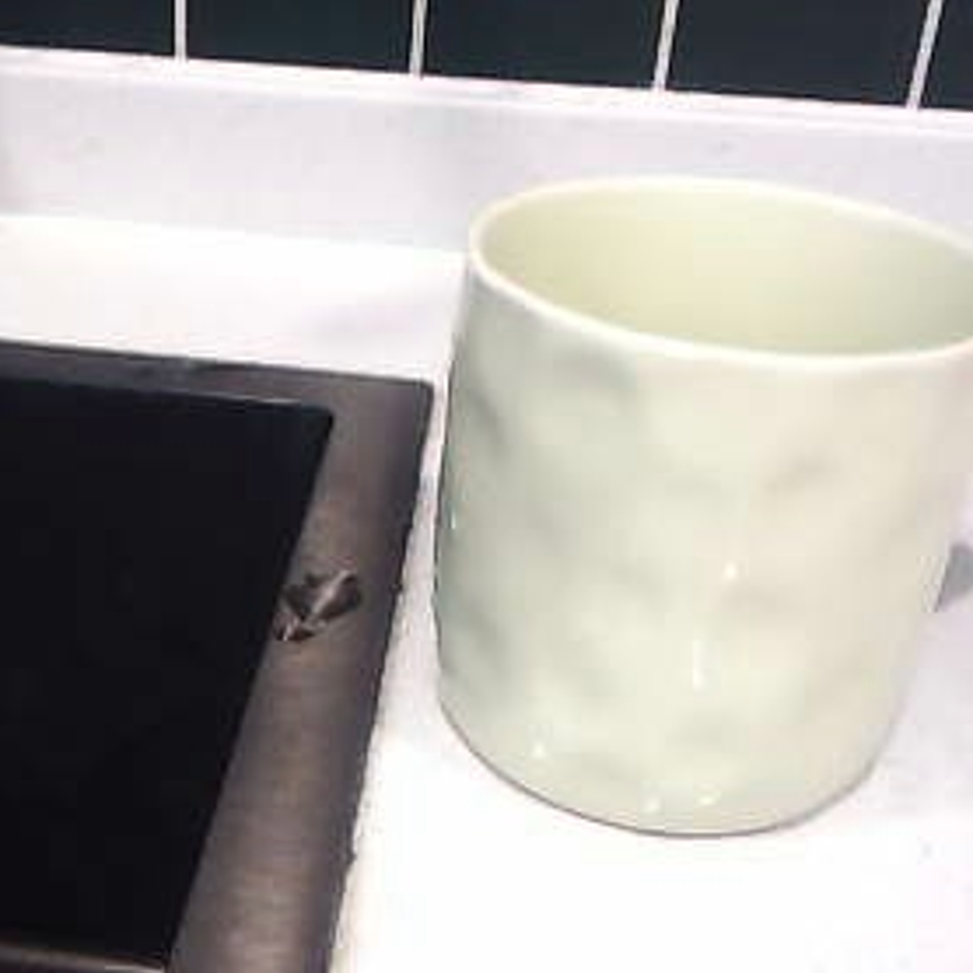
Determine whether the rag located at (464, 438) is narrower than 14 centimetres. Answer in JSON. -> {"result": null}
What width must the gripper clear to close on the mug located at (726, 505)? Measure in cm. A rough figure will do. Answer in JSON. -> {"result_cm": 8}
